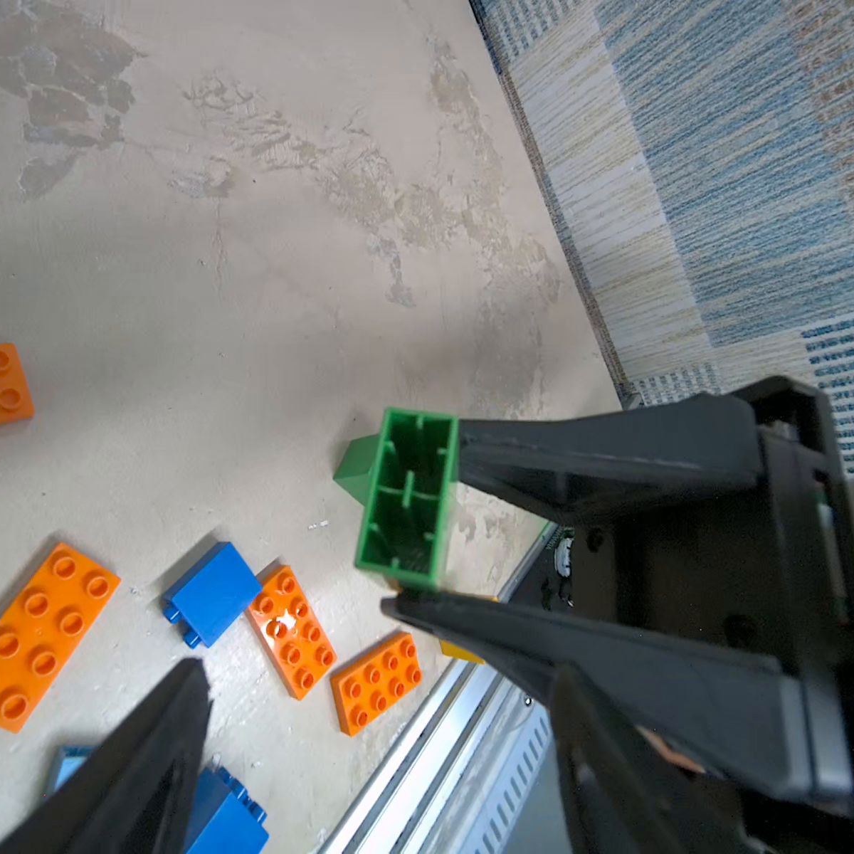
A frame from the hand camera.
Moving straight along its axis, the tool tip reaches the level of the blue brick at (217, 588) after 11.6 cm.
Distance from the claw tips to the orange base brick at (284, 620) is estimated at 19.0 cm.
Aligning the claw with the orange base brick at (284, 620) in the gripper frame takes 5.5 cm left and 13.0 cm down.
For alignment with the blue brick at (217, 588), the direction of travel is left.
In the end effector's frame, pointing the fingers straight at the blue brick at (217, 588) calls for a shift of 8.3 cm left and 9.4 cm down.
